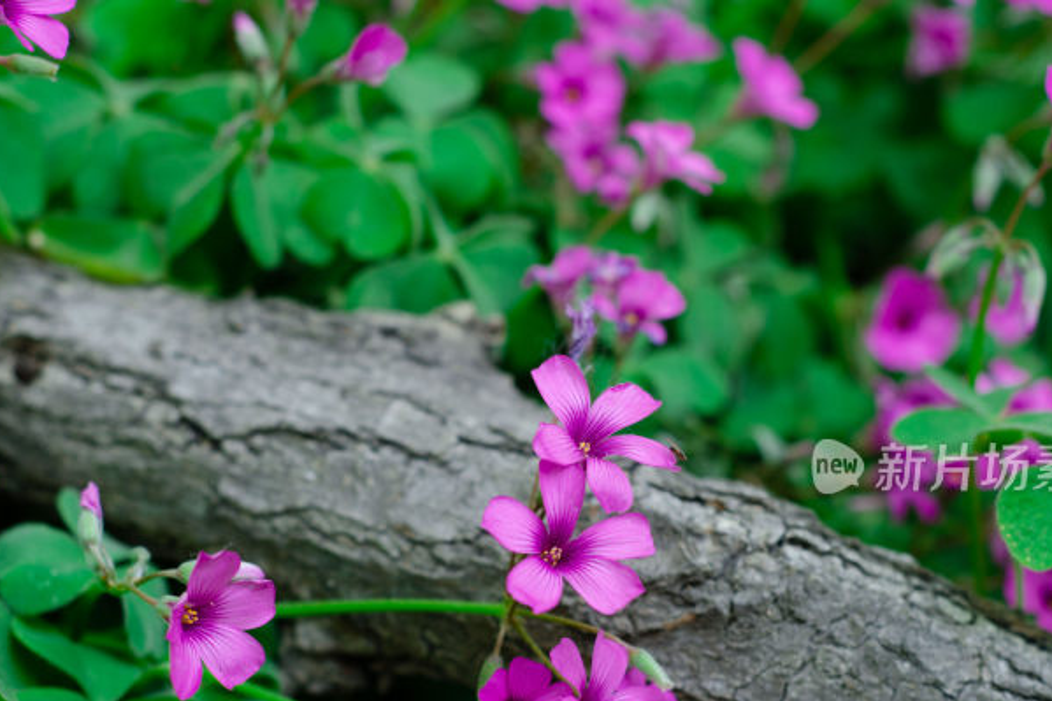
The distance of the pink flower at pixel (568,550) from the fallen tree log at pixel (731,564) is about 3.6 cm.
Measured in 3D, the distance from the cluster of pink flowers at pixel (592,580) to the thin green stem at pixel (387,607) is 3.4 cm.
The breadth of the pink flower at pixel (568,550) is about 2.4 cm.
